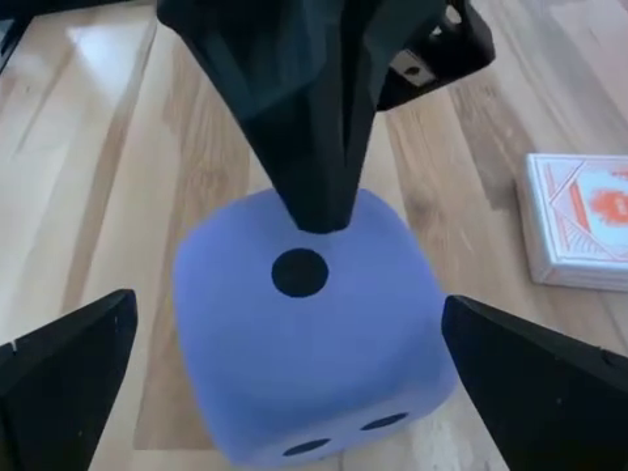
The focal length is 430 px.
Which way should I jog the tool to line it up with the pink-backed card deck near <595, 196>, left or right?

right

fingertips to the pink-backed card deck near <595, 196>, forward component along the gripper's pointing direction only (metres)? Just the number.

0.095

